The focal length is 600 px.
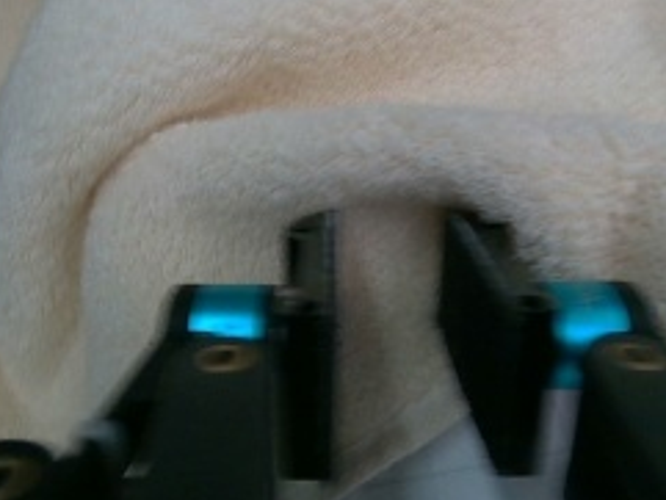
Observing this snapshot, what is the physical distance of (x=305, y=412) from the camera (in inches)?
3.17

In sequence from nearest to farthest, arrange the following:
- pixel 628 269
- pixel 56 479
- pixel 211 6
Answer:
pixel 56 479
pixel 628 269
pixel 211 6

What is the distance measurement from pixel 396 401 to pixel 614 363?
0.169ft

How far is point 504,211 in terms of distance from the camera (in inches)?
3.75

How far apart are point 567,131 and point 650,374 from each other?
4.5 cm

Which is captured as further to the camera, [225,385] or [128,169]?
[128,169]

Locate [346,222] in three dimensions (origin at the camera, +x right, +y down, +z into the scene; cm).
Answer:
(0.2, -0.5, 10.5)

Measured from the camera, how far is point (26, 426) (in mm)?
137

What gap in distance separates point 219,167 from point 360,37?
3.9 cm

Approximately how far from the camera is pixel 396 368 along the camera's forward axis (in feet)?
0.372

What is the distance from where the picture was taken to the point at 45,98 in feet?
0.379

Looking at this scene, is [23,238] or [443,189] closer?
[443,189]

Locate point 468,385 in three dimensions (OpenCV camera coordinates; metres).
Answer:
(0.021, 0.021, 0.092)

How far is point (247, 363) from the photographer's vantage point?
0.068 meters

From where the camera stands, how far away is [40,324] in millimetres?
129

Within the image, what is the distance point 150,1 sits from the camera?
0.121m

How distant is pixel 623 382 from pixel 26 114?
0.115 m

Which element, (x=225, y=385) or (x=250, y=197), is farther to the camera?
(x=250, y=197)

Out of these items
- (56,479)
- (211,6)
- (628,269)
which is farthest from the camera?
(211,6)

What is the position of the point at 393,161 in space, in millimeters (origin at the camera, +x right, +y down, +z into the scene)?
(10, -14, 96)

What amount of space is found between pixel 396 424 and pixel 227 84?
73mm

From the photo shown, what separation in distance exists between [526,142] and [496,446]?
4.6cm

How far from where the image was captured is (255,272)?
0.363ft
